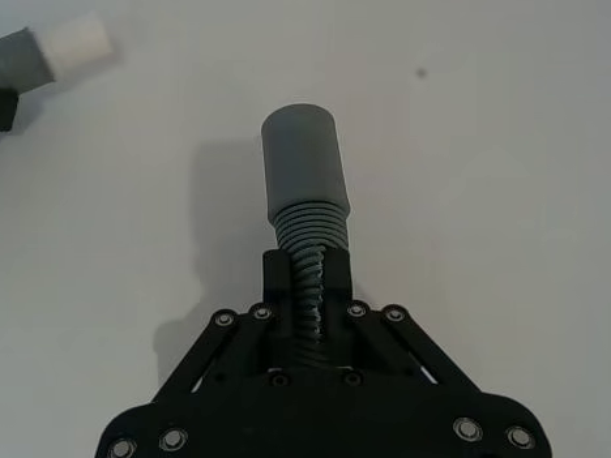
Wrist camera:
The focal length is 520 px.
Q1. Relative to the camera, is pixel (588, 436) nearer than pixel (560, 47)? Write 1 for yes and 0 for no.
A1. 1

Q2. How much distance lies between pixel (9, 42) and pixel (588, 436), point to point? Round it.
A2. 11 inches

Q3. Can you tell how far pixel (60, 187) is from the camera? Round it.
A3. 9 inches

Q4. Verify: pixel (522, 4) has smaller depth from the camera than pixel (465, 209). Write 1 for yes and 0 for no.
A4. 0

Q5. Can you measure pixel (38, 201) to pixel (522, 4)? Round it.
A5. 10 inches

